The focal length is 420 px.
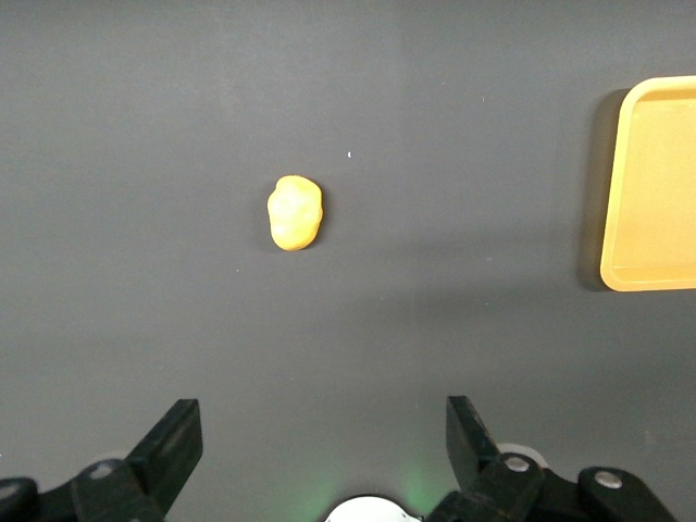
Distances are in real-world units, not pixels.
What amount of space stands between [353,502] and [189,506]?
0.277 metres

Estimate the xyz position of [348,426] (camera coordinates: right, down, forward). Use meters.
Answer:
(-0.004, 0.251, 0.654)

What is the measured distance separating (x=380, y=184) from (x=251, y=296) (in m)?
0.236

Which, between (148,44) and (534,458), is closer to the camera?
(148,44)

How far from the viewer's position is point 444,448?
0.664 meters

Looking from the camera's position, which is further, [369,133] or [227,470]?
[227,470]

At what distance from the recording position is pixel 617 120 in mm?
523

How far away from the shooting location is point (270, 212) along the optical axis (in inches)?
20.49

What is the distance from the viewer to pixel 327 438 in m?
0.661

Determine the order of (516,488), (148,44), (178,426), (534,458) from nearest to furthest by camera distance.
1. (516,488)
2. (178,426)
3. (148,44)
4. (534,458)

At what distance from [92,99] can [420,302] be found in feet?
1.637

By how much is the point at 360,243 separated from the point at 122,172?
0.325 metres

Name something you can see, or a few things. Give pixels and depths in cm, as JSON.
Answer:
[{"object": "potato", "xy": [296, 214], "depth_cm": 50.9}]

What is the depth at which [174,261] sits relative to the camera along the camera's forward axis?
22.84 inches

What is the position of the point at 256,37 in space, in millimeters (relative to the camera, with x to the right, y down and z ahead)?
(-114, -273, 500)

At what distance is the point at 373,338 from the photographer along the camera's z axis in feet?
2.006

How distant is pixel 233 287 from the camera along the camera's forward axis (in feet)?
1.939

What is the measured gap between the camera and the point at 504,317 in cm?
60.0
